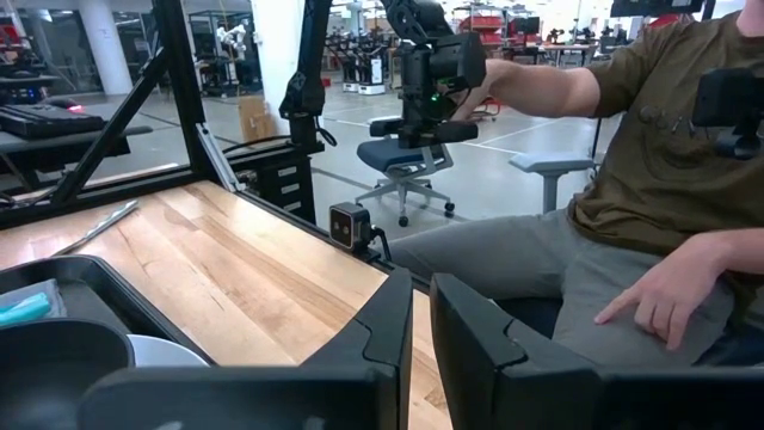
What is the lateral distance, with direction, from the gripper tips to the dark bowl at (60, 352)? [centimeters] Best guess: 21.1 cm to the left.
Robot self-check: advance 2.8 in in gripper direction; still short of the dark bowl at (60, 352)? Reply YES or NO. YES
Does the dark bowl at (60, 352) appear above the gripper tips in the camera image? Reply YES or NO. NO.
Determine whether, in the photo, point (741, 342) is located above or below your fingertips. In the photo, point (741, 342) is below the fingertips.
